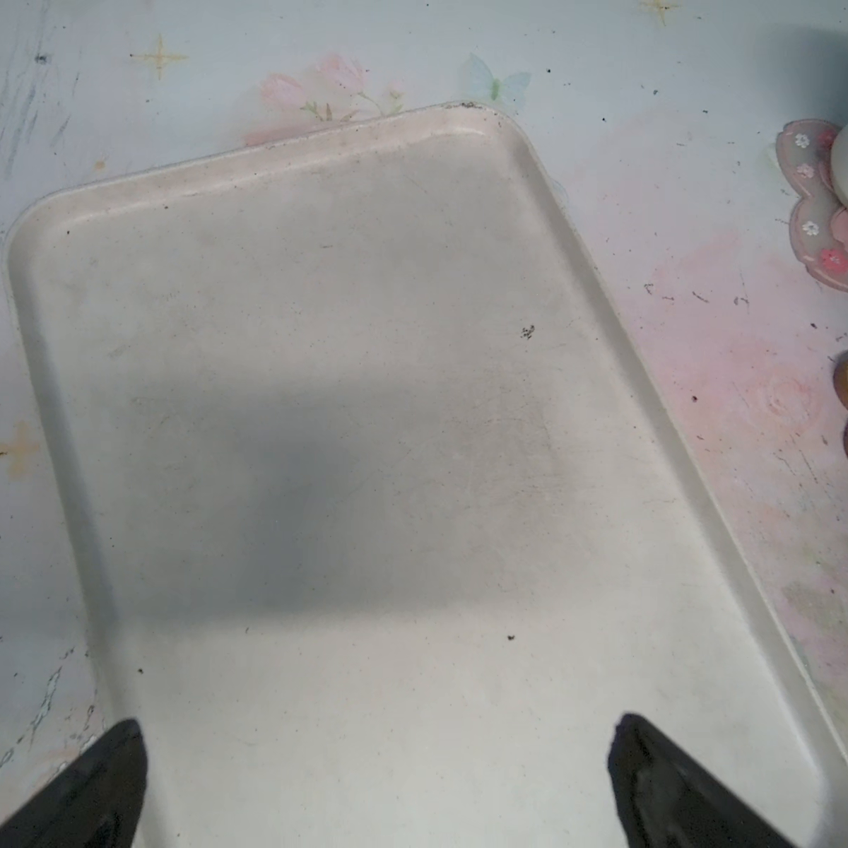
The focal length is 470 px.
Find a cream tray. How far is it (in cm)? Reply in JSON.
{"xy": [303, 366], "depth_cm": 22.6}
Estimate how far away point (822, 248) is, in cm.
28.3
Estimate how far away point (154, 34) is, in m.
0.27
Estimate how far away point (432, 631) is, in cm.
20.3
